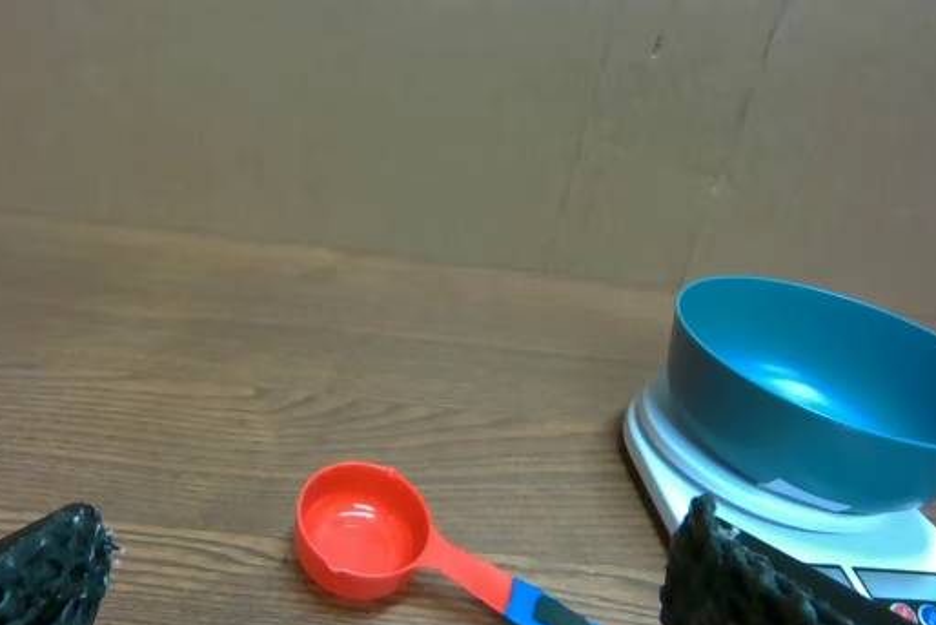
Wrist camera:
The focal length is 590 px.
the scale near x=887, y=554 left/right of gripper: right
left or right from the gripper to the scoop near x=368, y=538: left
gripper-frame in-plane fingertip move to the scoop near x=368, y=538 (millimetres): left by 13, down by 148
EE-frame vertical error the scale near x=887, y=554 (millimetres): down by 165
